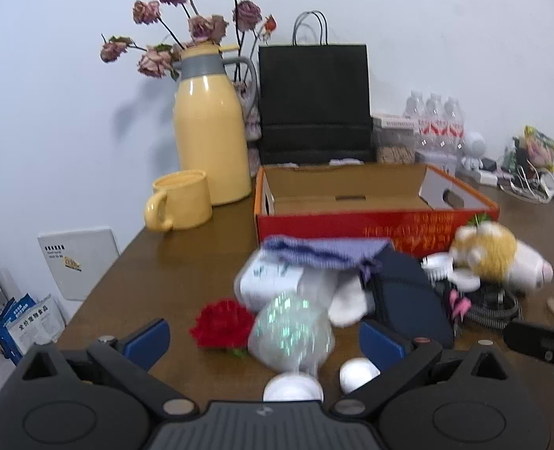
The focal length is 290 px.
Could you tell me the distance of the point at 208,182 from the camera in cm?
53.0

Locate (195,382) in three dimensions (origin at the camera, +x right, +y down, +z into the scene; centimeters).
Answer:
(-6.5, 12.5, 20.3)

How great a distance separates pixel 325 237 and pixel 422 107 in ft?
2.03

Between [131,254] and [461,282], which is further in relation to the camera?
[131,254]

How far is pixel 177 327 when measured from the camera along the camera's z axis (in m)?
0.26

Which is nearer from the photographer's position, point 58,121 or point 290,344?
point 290,344

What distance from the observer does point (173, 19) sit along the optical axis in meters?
0.62

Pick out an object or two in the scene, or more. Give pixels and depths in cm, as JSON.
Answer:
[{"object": "yellow thermos jug", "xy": [209, 142], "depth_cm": 50.7}, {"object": "open orange-and-red cardboard box", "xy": [375, 221], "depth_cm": 31.4}, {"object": "yellow-and-white plush toy", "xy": [496, 255], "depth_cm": 23.4}, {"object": "black paper bag", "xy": [314, 99], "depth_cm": 62.8}, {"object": "purple cloth", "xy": [323, 250], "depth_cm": 23.3}, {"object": "shiny plastic bag", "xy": [290, 332], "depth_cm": 18.7}]

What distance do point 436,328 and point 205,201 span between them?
398 mm

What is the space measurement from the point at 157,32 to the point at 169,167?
0.42 meters

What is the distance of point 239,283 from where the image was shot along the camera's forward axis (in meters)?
0.26

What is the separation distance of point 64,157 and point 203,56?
2.205 feet

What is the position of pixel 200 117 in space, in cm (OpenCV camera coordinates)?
(-13.5, -19.5, 48.7)

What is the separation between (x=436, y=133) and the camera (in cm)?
69.3

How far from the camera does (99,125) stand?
75.0cm

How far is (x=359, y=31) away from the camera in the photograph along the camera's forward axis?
63.5cm

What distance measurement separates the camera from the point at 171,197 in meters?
0.44

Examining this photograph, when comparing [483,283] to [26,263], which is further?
[26,263]
